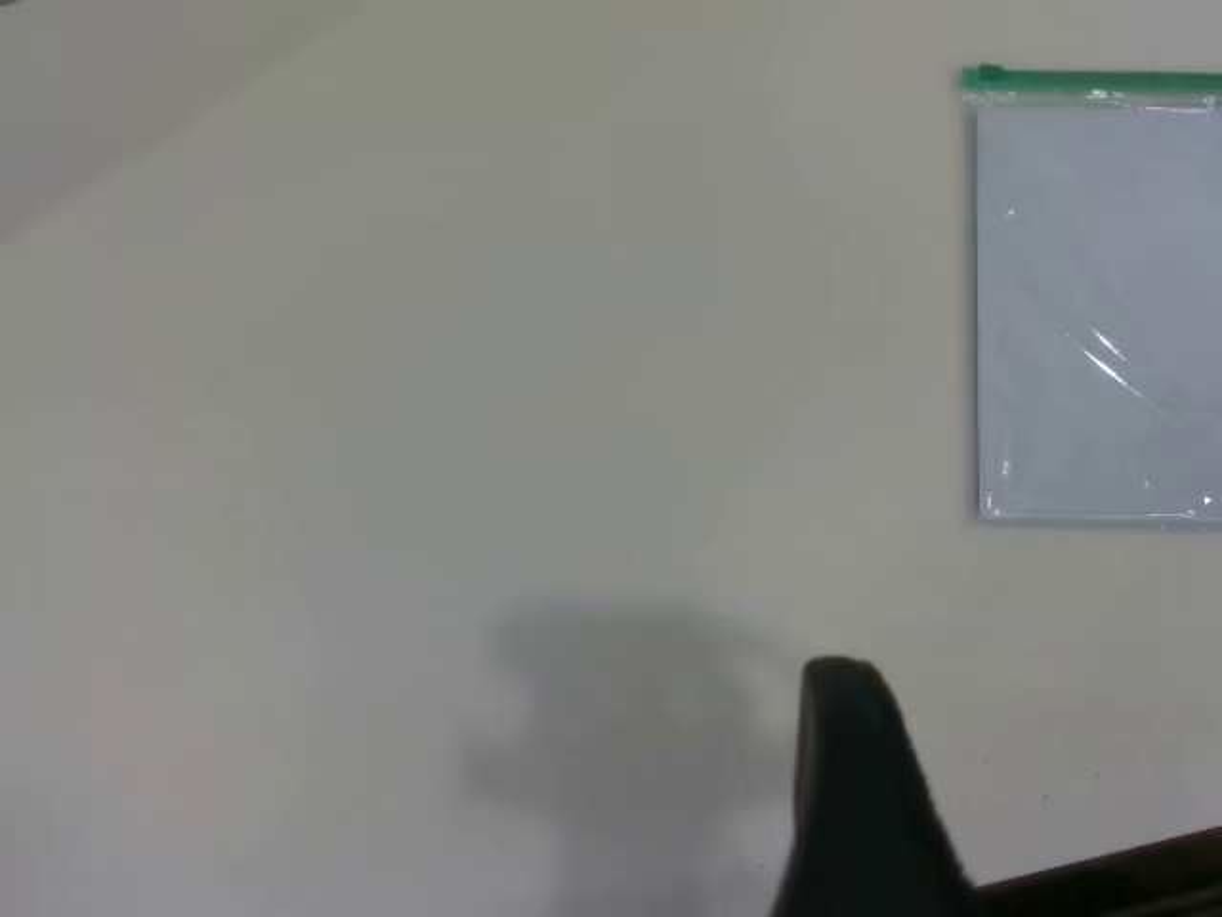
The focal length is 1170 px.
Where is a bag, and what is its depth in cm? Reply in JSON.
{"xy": [1098, 295], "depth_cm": 58.8}
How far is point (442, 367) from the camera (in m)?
0.606
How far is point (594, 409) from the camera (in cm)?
59.8
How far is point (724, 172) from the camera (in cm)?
60.8
